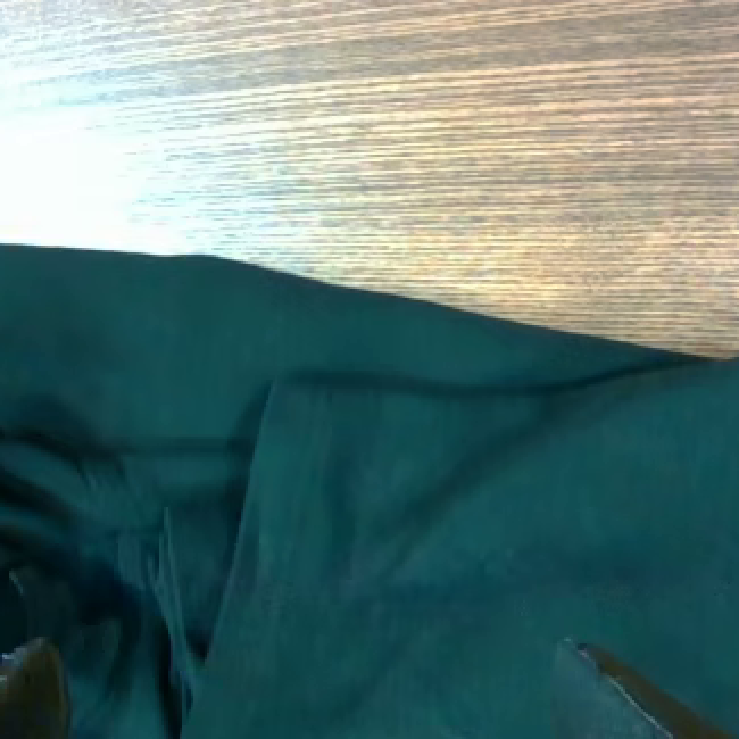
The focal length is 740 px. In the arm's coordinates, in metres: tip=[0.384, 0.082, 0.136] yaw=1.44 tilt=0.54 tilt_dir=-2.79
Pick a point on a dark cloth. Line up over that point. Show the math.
Dark cloth: at (303, 490)
Where the gripper would land: (439, 545)
Error right in the picture ≈ -0.042 m
Error up in the picture ≈ 0.015 m
Picture right, in the arm's axes = (cos(yaw), sin(yaw)) = (cos(1.44), sin(1.44)) = (0.130, 0.991)
Picture up, in the arm's axes = (-sin(yaw), cos(yaw)) = (-0.991, 0.130)
Move = error right * picture right + error up * picture up = -0.042 * (0.130, 0.991) + 0.015 * (-0.991, 0.130) = (-0.020, -0.040) m
New position = tip + move = (0.384, 0.082) + (-0.020, -0.040) = (0.364, 0.042) m
Length of the move = sqrt((-0.020)^2 + (-0.040)^2) = 0.045 m
Lined up before the move (within 0.02 m)? 0.045 >= 0.02, so no
